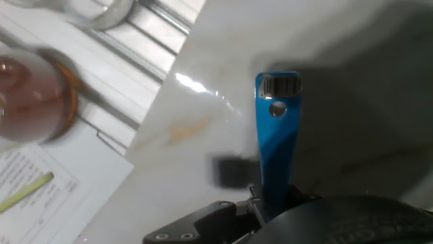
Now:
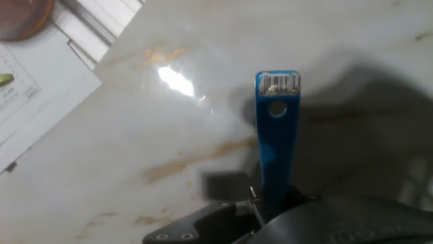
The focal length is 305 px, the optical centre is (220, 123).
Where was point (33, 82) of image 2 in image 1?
[71, 176]
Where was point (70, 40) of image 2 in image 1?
[98, 131]
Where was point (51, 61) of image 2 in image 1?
[85, 153]
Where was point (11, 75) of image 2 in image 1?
[51, 173]
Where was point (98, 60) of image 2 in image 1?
[128, 145]
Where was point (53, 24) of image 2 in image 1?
[80, 118]
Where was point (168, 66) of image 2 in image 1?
[196, 139]
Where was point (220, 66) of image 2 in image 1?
[247, 130]
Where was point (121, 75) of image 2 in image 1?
[152, 155]
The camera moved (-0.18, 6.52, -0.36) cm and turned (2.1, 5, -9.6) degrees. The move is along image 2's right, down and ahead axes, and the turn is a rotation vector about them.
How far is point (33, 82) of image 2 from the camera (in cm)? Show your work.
In image 1: (71, 176)
Lens distortion: small
Corrected for the turn = (71, 176) rotated by (-2.1, -5, 9.6) degrees = (27, 161)
Shift in y = 161 − 82 = 79 px
Pixels from centre = 161 − 123 = 38 px
Depth = (focal length × move down − pixels from centre × move ahead) ÷ shift = (305 × 6.52 − 38 × (-0.36)) ÷ 79 = (1988.6 − (-13.68)) ÷ 79 = 2002.28 ÷ 79 = 25.3 cm
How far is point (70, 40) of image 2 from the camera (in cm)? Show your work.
In image 1: (98, 131)
Lens distortion: small
Corrected for the turn = (98, 131) rotated by (-2.1, -5, 9.6) degrees = (65, 119)
Shift in y = 119 − 40 = 79 px
Pixels from centre = 119 − 123 = -4 px
Depth = (focal length × move down − pixels from centre × move ahead) ÷ shift = (305 × 6.52 − (-4) × (-0.36)) ÷ 79 = (1988.6 − 1.44) ÷ 79 = 1987.16 ÷ 79 = 25.2 cm
